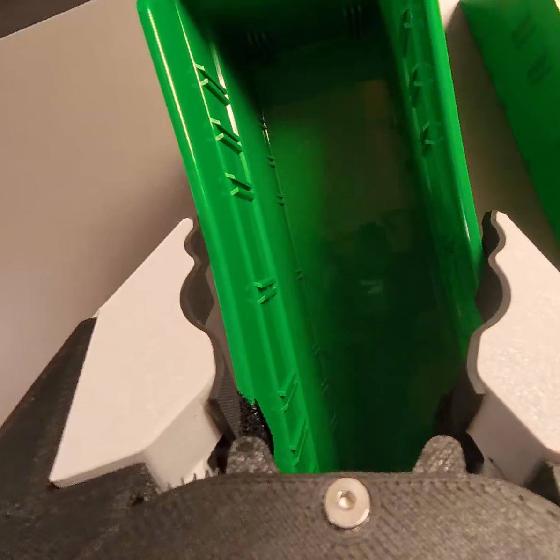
- the grey table at (x=17, y=187) vs the long green bin at (x=284, y=17) closest: The long green bin.
- line length the grey table at (x=17, y=187) to the surface at (x=60, y=92): 7.8 cm.
- the surface at (x=426, y=195) or the surface at (x=60, y=92) nearer camera: The surface at (x=426, y=195).
